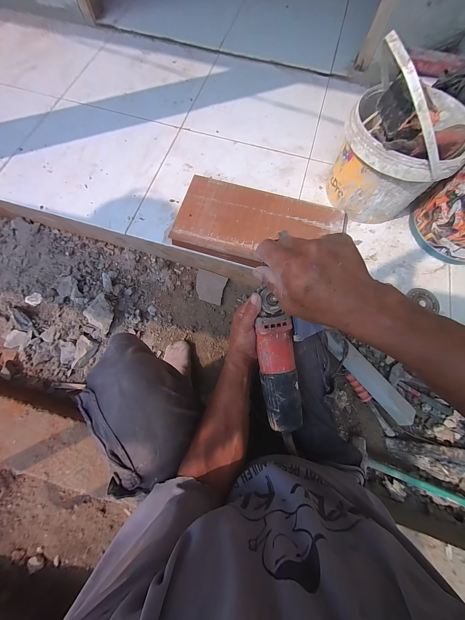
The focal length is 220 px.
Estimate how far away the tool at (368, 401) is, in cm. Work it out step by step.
Opposite edges: (347, 372), (394, 437)
Actual size parallel to the image plane ~ 24.3 cm
Size in pixels = sqrt((394 - 347)**2 + (437 - 372)**2) = 80 px
Depth = focal length * actual size / size in pixels = 220 * 24.3 / 80 = 66.8 cm
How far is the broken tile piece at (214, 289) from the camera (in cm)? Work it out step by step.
Opposite edges: (196, 276), (226, 285)
Actual size parallel to the image plane ~ 11.2 cm
Size in pixels = sqrt((226 - 196)**2 + (285 - 276)**2) = 31 px
Depth = focal length * actual size / size in pixels = 220 * 11.2 / 31 = 79.5 cm
